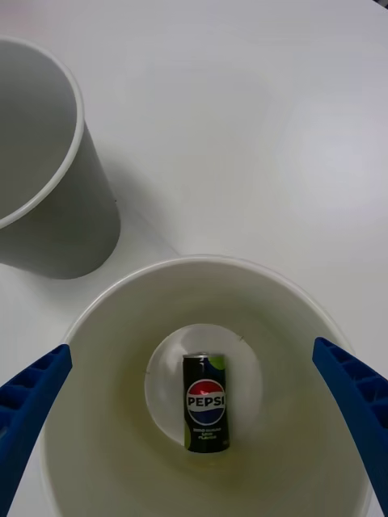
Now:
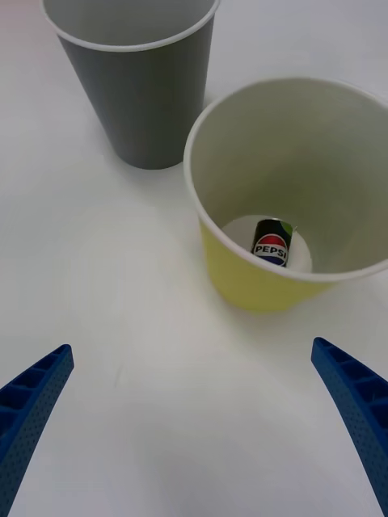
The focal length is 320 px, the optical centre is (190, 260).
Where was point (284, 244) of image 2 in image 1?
[219, 387]
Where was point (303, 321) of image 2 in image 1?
hidden
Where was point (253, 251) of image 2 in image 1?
[185, 405]
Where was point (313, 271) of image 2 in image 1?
[263, 390]
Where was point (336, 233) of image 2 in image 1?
[280, 367]
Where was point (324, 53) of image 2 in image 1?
[258, 90]
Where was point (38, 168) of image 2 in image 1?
out of view
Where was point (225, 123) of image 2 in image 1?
[106, 319]
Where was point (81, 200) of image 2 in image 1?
out of view
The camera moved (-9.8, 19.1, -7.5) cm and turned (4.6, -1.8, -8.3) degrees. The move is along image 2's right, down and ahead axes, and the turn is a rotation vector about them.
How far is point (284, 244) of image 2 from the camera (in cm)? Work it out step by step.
Same point in image 1: (219, 387)
Lens distortion: small
Corrected for the turn = (219, 387) rotated by (-4.6, 1.8, 8.3) degrees = (209, 422)
Parallax in y = 422 - 244 = 178 px
Pixels from centre = 422 - 260 = 162 px
Depth = (focal length * move down - pixels from centre * move ahead) / parallax = (320 * 19.1 - 162 * (-7.5)) / 178 = (6112 - (-1215)) / 178 = 7327 / 178 = 41.2 cm
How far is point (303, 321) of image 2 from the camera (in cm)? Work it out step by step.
Same point in image 1: hidden, so can't triangulate
Depth ≈ 44.0 cm
